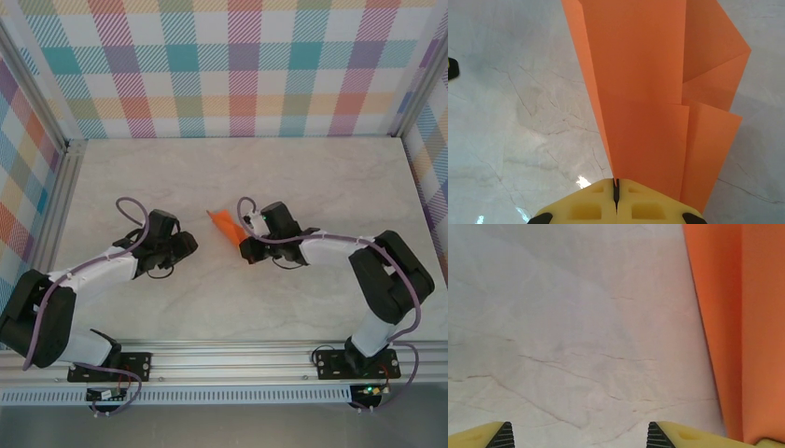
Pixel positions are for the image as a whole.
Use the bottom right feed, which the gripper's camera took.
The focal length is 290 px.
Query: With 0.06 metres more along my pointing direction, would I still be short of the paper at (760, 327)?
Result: Yes
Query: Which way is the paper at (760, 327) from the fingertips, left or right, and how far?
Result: For the paper at (760, 327): 10.3 centimetres to the right.
